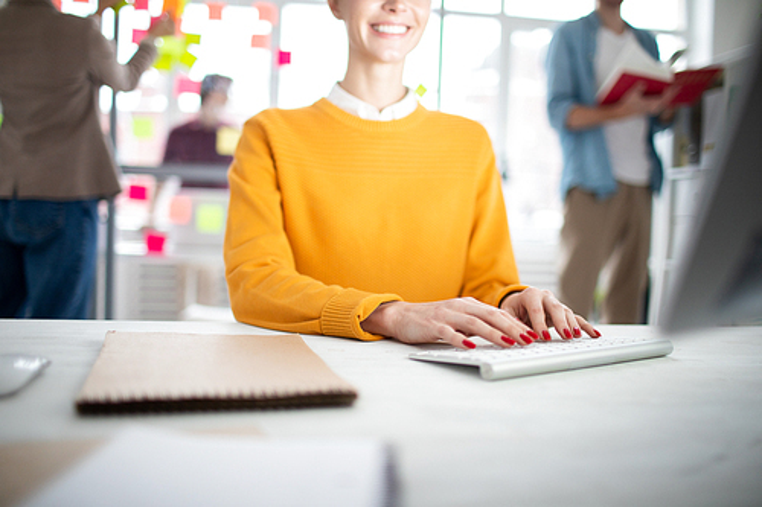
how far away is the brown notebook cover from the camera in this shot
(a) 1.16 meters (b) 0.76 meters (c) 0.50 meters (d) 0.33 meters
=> b
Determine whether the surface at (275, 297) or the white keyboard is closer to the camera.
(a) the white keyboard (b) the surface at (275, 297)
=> a
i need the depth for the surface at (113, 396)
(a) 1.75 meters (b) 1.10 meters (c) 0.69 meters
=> c
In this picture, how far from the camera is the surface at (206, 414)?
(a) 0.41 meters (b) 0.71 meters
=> b
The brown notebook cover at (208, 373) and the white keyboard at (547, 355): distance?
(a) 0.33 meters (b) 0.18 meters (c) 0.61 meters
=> a
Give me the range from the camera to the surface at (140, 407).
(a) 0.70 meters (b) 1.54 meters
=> a
